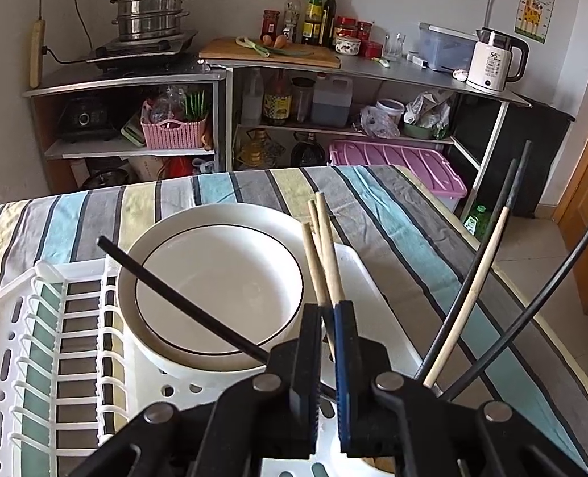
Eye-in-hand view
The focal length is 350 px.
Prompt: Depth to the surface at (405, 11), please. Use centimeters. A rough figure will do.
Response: 121 cm

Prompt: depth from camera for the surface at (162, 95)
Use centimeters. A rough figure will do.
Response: 105 cm

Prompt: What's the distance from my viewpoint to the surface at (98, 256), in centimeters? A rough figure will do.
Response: 34 cm

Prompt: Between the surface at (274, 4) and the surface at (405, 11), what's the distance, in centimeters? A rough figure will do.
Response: 56 cm

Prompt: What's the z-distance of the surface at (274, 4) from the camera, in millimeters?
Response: 1187 mm

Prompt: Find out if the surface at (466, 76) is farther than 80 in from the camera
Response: No

